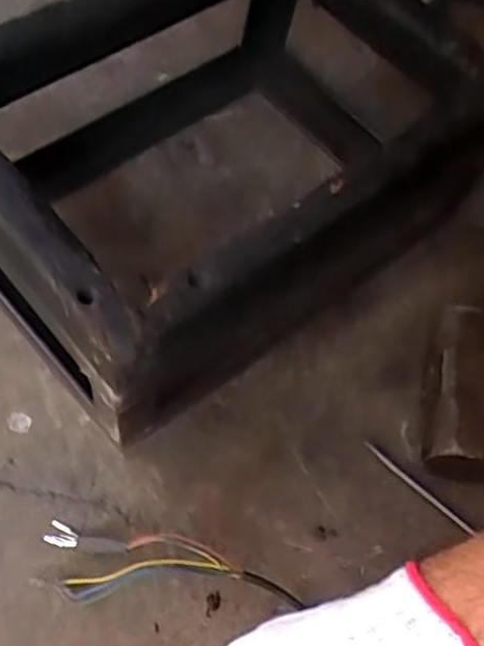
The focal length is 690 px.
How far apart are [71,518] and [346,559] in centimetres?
19.6

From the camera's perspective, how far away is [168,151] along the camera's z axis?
64.9cm

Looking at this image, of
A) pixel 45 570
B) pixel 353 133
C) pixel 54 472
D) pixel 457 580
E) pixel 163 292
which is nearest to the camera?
pixel 457 580

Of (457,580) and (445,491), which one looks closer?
(457,580)

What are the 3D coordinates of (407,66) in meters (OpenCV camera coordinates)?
(0.129, -0.199, 0.574)

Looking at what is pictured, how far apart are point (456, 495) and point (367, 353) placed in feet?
0.42

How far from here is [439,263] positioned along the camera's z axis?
630 mm

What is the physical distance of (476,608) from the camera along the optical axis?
220mm

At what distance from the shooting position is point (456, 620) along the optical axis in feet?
0.72

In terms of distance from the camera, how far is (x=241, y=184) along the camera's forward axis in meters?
0.63

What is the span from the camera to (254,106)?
2.283ft

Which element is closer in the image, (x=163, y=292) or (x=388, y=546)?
(x=163, y=292)

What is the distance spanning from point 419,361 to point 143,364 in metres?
0.29

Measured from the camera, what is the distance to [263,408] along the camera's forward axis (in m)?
0.52

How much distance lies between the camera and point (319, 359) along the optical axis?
55.0 cm

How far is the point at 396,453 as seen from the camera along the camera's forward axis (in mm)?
520

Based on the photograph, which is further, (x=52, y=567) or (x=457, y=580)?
(x=52, y=567)

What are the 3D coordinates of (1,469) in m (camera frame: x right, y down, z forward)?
(-0.171, 0.104, 0.471)

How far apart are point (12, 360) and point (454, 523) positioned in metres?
0.35

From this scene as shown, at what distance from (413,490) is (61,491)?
0.26m

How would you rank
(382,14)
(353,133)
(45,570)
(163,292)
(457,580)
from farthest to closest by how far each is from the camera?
1. (353,133)
2. (382,14)
3. (45,570)
4. (163,292)
5. (457,580)

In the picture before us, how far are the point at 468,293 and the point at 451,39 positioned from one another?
224 mm

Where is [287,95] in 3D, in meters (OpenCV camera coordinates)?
(0.042, -0.218, 0.692)
